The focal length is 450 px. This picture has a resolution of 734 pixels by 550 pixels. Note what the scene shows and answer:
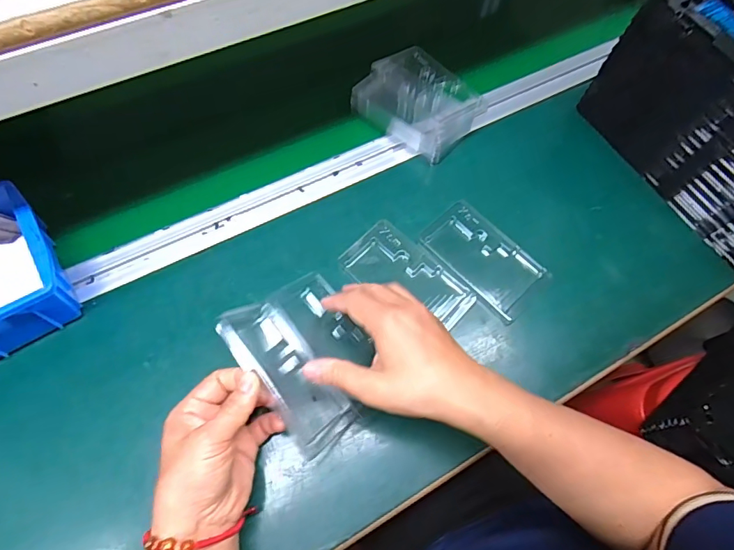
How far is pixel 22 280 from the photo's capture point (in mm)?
401

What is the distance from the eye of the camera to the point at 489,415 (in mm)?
308

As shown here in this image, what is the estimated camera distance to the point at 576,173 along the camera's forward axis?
1.716 feet

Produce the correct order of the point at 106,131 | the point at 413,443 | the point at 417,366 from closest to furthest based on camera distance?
the point at 417,366 < the point at 413,443 < the point at 106,131

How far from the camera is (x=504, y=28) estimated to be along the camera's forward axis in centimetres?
90.6

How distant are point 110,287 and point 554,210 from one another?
0.463 meters

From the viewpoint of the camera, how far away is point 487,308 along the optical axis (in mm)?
440

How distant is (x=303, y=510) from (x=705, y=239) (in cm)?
49.2

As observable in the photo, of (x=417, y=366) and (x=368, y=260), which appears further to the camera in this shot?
(x=368, y=260)

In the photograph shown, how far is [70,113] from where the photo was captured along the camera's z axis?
73.2cm

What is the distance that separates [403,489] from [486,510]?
0.165 m

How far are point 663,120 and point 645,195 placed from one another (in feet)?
0.295

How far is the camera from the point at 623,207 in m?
0.505

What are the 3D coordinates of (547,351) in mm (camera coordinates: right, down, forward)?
(172, 73, 428)

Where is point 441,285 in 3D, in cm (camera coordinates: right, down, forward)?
(7.4, 1.1, 44.7)

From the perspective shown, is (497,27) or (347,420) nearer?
(347,420)

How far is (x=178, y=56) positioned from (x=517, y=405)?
34.0cm

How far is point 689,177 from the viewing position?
472mm

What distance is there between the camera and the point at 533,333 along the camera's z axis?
432 mm

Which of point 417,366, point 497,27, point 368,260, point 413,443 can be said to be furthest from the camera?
point 497,27

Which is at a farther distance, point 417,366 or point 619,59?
point 619,59

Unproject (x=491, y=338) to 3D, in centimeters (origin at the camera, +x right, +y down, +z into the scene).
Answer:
(11.9, 6.0, 43.0)

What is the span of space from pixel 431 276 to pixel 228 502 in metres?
0.265
